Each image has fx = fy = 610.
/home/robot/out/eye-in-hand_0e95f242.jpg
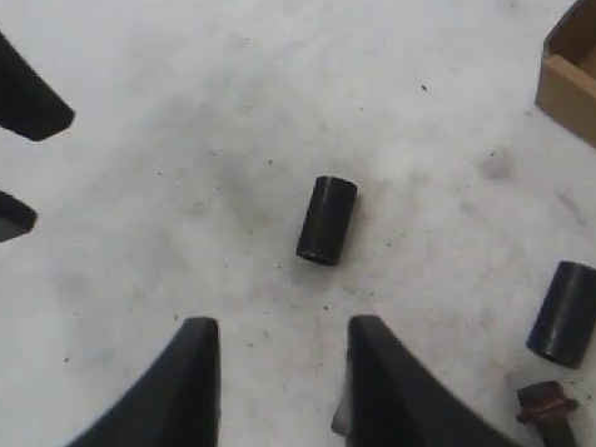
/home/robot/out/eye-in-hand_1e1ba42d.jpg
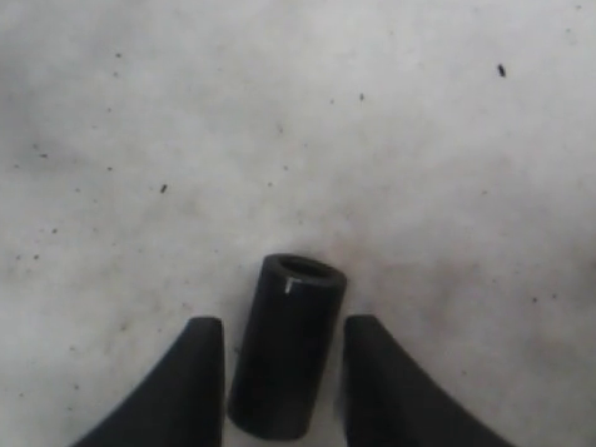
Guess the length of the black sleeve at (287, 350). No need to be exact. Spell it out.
thirty-seven millimetres

